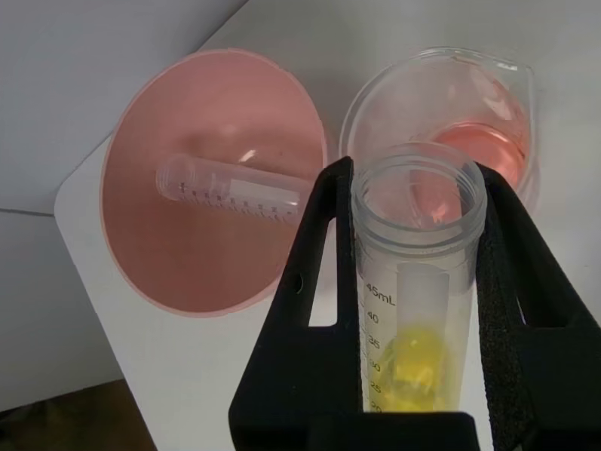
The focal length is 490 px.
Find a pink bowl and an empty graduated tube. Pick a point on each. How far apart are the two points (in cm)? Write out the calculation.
Pink bowl: at (139, 244), depth ≈ 29.6 cm
Empty graduated tube: at (234, 187), depth ≈ 29.6 cm
Offset in the image plane ≈ 6.8 cm
Depth offset = 29.6 - 29.6 = 0.0 cm
Straight-line distance = √(offset in the image plane² + depth offset²) = √(6.8² + 0.0²) = 6.8 cm
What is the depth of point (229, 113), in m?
0.323
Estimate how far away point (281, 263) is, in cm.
31.2
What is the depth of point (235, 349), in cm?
33.7
